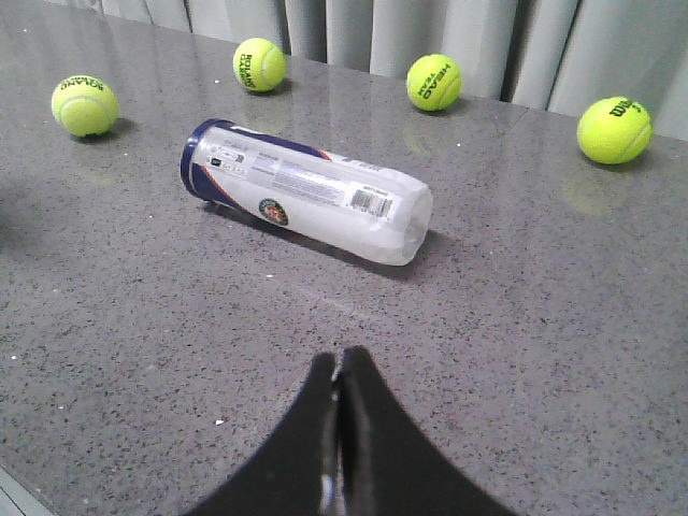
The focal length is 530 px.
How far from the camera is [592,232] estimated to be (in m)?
0.468

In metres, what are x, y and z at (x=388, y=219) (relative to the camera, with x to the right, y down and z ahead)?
(0.036, -0.019, 0.393)

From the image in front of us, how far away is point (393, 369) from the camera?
0.356 meters

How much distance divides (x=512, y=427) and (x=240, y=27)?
0.759m

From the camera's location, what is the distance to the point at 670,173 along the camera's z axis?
0.540 metres

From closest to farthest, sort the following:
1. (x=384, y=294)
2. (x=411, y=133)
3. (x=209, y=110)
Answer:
(x=384, y=294), (x=411, y=133), (x=209, y=110)

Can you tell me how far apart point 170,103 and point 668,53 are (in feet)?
1.959

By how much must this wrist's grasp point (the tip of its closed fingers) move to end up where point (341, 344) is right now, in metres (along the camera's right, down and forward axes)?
(-0.002, 0.038, 0.258)

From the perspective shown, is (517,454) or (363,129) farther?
(363,129)

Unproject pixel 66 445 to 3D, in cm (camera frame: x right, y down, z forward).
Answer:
(-16.4, 11.9, 31.8)

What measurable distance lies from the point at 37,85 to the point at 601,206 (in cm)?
74.4

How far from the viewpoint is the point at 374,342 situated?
375 millimetres

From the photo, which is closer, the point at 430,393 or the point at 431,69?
the point at 430,393

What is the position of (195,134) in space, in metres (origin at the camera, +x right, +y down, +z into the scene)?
(-0.129, -0.098, 0.471)

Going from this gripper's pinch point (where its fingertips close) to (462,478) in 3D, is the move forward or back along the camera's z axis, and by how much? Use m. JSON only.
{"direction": "back", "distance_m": 0.048}

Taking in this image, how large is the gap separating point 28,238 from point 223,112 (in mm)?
287

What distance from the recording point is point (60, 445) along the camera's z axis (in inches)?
12.53

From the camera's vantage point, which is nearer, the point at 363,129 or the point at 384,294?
the point at 384,294

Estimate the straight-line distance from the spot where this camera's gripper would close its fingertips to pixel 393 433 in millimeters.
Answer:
37

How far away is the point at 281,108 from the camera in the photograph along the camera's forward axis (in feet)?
2.232

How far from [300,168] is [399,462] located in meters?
0.369

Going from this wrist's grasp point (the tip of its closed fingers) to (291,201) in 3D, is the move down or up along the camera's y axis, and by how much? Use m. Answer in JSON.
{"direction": "up", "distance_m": 0.068}

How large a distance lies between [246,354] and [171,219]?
0.607 ft

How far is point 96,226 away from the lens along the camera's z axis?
0.489 m

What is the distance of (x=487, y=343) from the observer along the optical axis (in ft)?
1.222

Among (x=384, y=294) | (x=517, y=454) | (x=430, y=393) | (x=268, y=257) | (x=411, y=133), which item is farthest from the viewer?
(x=411, y=133)

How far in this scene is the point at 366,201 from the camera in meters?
0.399
